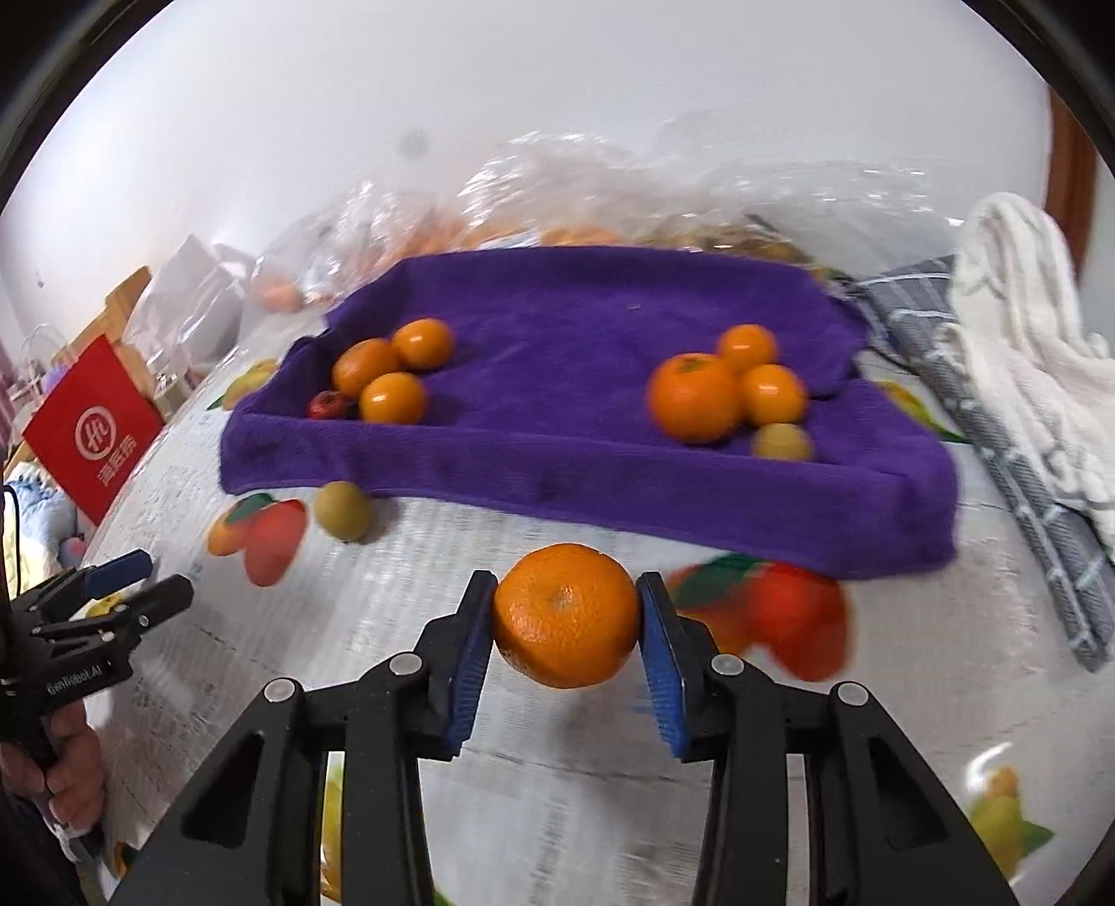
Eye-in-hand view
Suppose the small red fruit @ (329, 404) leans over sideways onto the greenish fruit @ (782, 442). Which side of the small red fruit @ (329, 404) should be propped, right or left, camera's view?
Right
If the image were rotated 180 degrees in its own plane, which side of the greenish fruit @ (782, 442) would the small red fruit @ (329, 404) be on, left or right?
Right
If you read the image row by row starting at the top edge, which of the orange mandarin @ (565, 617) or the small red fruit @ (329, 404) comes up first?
The small red fruit
